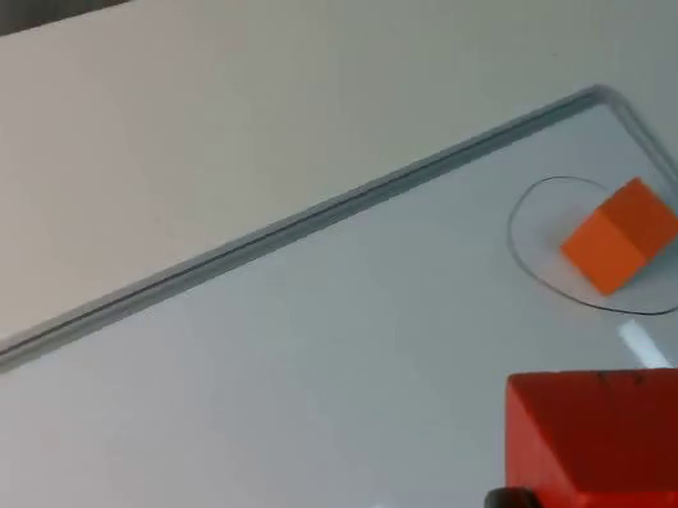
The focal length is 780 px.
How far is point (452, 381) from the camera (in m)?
0.493
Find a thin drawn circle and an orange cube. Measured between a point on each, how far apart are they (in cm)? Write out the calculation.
Thin drawn circle: at (518, 259), depth ≈ 55.2 cm
Orange cube: at (630, 229), depth ≈ 52.1 cm
Difference in the image plane ≈ 7.1 cm
Depth difference = 55.2 − 52.1 = 3.1 cm
Total distance = √(difference in the image plane² + depth difference²) = √(7.1² + 3.1²) = 7.7 cm
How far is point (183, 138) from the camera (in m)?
0.519
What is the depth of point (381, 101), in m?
0.587
